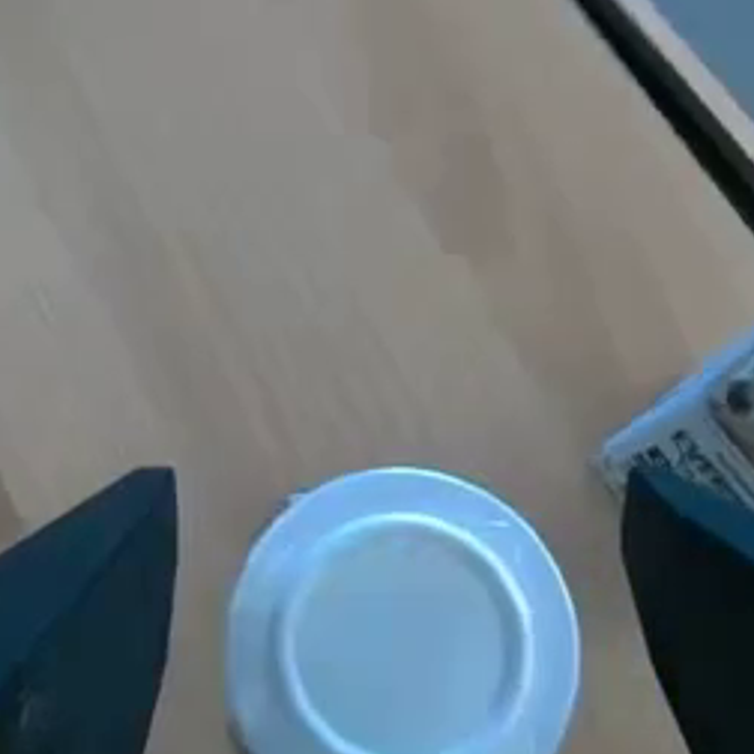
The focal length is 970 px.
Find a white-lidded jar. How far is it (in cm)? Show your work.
Pixel: (408, 632)
Edges: (225, 653), (578, 653)
Apparent size = 578 − 225 = 353 px
Real size ≈ 4.5 cm
Distance = focal length × real size / apparent size = 970 × 4.5 / 353 = 12.4 cm
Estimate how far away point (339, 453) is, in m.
0.237
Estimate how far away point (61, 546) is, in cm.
8.4
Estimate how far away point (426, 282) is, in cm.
24.9
